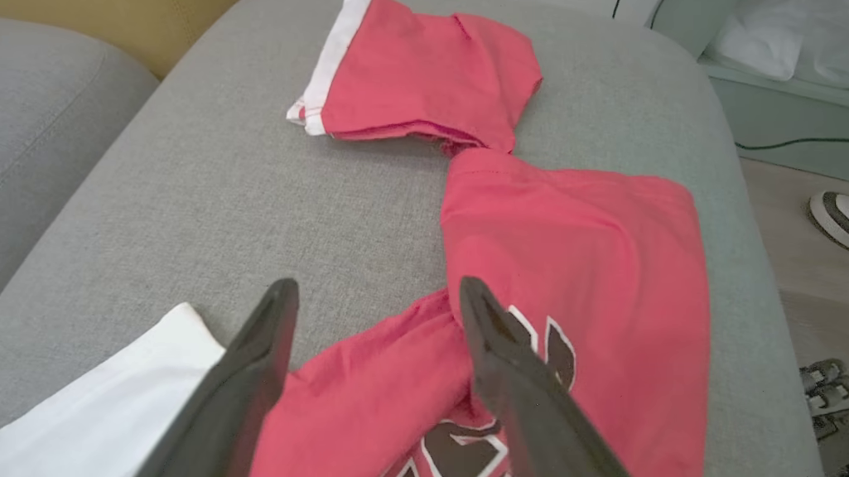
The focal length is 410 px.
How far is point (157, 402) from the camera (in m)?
0.203
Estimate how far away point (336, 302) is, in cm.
22.7
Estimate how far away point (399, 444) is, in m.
0.160
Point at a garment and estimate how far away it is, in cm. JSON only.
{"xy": [427, 75], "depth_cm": 27.6}
